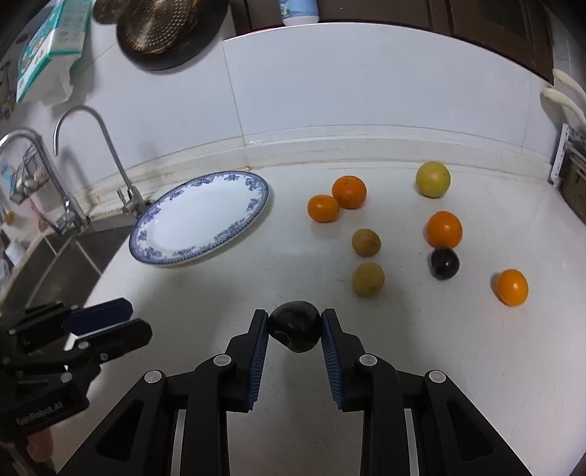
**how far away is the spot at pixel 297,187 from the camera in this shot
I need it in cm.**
33.6 cm

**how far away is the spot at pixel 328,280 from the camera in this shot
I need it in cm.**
20.4 cm

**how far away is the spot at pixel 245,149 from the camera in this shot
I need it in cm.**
39.0 cm

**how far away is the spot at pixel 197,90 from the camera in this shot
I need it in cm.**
32.7 cm

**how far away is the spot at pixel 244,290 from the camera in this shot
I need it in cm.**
20.8 cm

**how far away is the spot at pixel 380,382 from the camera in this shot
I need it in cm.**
6.1 cm

